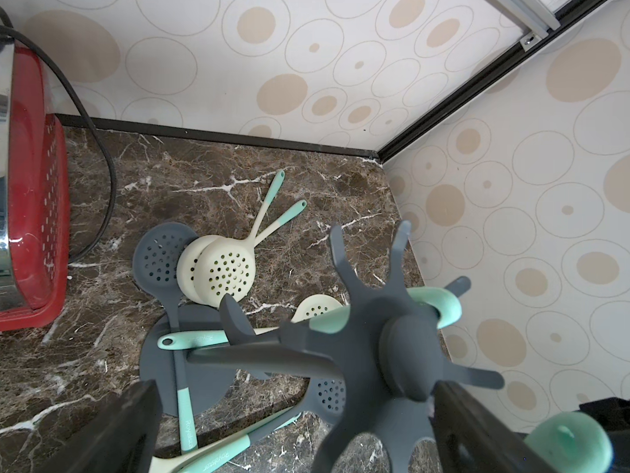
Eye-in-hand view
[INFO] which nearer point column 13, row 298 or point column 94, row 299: Point column 13, row 298.
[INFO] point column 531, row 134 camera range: 664 mm.
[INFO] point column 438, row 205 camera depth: 835 mm.
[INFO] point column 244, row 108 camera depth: 581 mm.
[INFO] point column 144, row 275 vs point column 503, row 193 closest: Point column 144, row 275.
